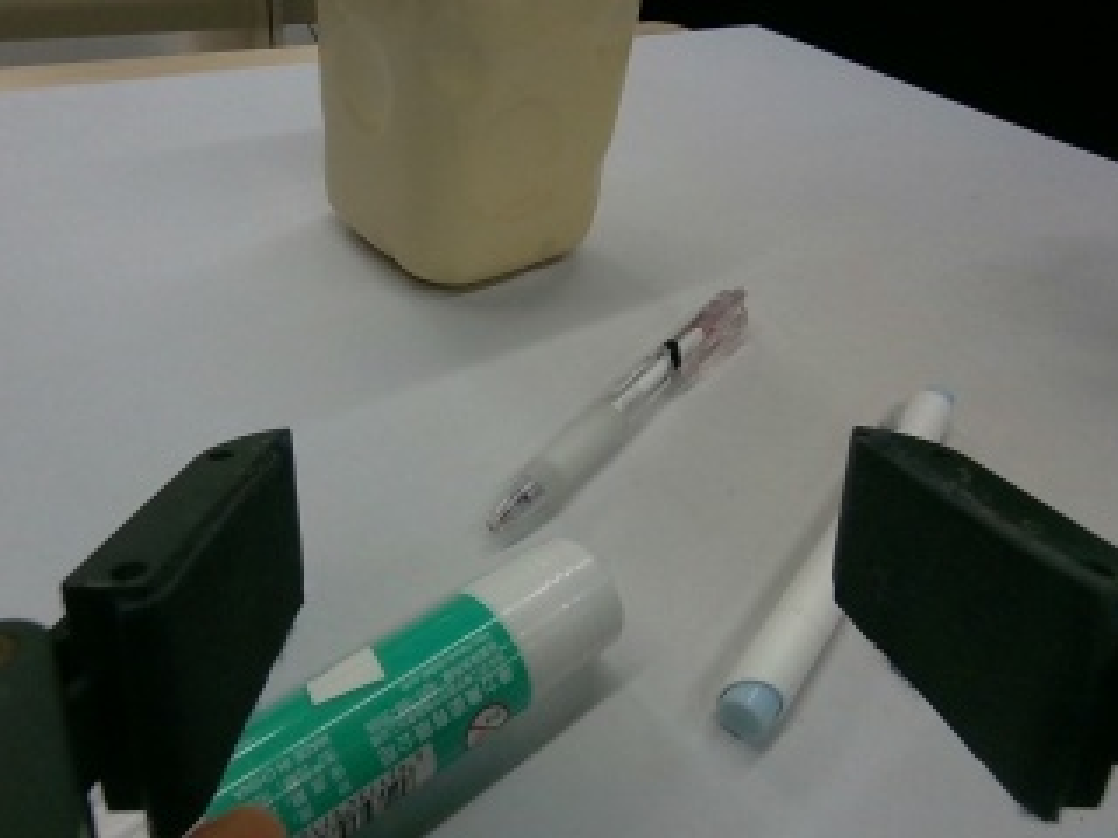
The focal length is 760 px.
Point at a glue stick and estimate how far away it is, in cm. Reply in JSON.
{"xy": [344, 748], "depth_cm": 12.1}
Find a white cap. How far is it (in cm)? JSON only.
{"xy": [550, 595], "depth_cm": 14.9}
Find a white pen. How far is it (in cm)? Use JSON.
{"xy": [770, 672], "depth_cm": 15.7}
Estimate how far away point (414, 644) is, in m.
0.137
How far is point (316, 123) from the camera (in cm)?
36.8
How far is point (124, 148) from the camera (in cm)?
32.3
